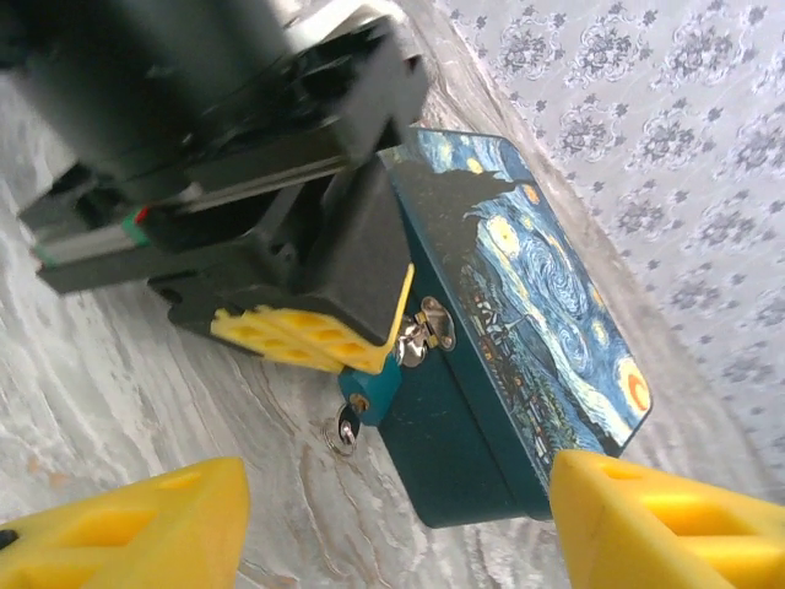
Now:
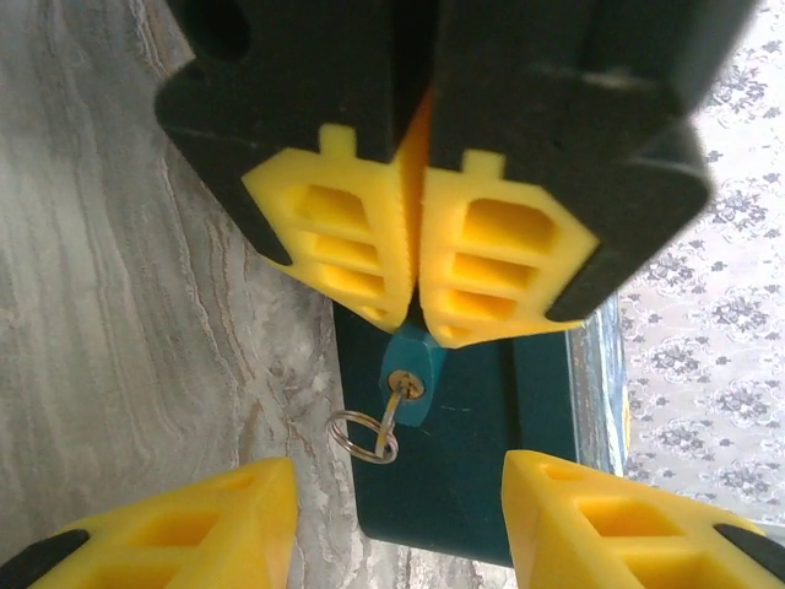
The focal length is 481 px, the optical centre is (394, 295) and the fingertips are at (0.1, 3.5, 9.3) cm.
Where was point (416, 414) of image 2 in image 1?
[370, 418]
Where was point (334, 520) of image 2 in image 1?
[391, 517]
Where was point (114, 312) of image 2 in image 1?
[205, 410]
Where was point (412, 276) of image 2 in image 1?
[308, 344]
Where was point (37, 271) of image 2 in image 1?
[162, 400]
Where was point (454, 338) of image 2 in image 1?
[368, 367]
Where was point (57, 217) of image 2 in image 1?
[166, 372]
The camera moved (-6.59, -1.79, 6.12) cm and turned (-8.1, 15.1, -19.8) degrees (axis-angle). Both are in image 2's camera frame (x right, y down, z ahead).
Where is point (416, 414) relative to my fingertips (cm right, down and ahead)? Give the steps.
Match in image 1: (370, 418)
Lens distortion: small
Corrected for the turn = (370, 418) rotated by (8.1, -15.1, 19.8) degrees = (212, 316)
Disparity in x = 212 - 416 = -204 px
Pixels from centre = 212 - 394 = -182 px
Depth = (focal length * move right - pixels from centre * move ahead) / disparity = (481 * (-6.59) - (-182) * 6.12) / (-204) = (-3169.79 - (-1113.84)) / (-204) = -2055.95 / (-204) = 10.1 cm
Right of the camera = (x - centre x) * depth / focal length = (416 - 394) * 10.1 / 481 = 0.5 cm
Down from the camera = (y - centre y) * depth / focal length = (414 - 295) * 10.1 / 481 = 2.5 cm
From the fingertips = (right, down, depth) - fingertips = (0.5, 2.5, 10.1) - (0.1, 3.5, 9.3) = (0.4, -1.0, 0.8) cm
Would closing now pinch that exact spot? maybe
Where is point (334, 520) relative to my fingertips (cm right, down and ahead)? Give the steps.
Match in image 1: (391, 517)
Lens distortion: small
Corrected for the turn = (391, 517) rotated by (8.1, -15.1, 19.8) degrees = (202, 414)
Disparity in x = 202 - 334 = -132 px
Pixels from centre = 202 - 394 = -192 px
Depth = (focal length * move right - pixels from centre * move ahead) / disparity = (481 * (-6.59) - (-192) * 6.12) / (-132) = (-3169.79 - (-1175.04)) / (-132) = -1994.75 / (-132) = 15.1 cm
Right of the camera = (x - centre x) * depth / focal length = (334 - 394) * 15.1 / 481 = -1.9 cm
Down from the camera = (y - centre y) * depth / focal length = (520 - 295) * 15.1 / 481 = 7.1 cm
From the fingertips = (right, down, depth) - fingertips = (-1.9, 7.1, 15.1) - (0.1, 3.5, 9.3) = (-2.0, 3.6, 5.8) cm
Would closing now pinch that exact spot? no
